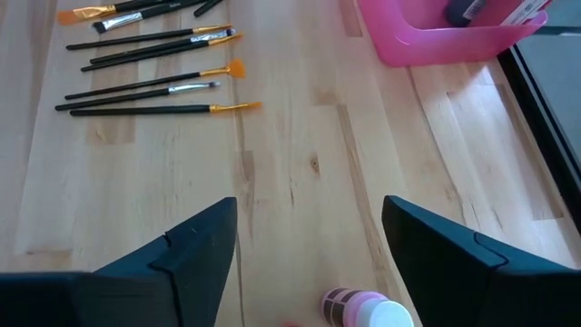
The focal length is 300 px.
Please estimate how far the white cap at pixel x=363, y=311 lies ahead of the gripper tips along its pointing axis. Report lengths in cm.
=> 3.6
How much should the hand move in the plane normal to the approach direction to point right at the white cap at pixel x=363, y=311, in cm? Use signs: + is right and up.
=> (3.4, -8.9)
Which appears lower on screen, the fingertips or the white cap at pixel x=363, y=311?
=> the white cap at pixel x=363, y=311
